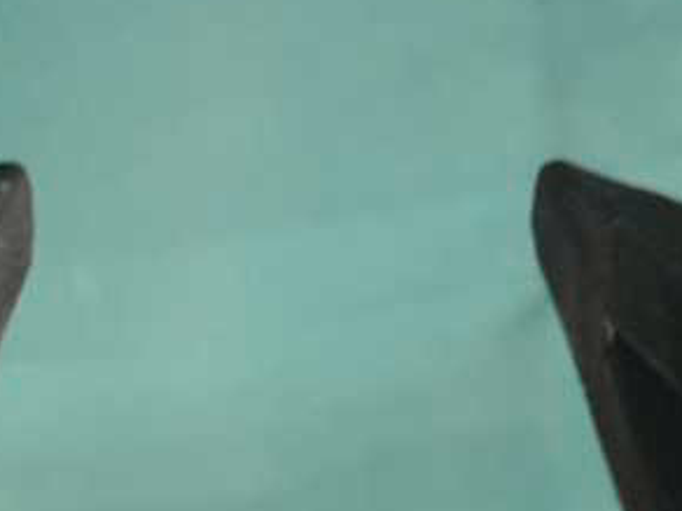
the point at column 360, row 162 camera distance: 41.1 cm.
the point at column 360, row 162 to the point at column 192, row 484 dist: 12.2 cm.
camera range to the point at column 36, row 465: 45.5 cm.
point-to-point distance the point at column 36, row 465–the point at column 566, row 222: 33.1 cm.
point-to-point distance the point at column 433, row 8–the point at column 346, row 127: 4.1 cm.
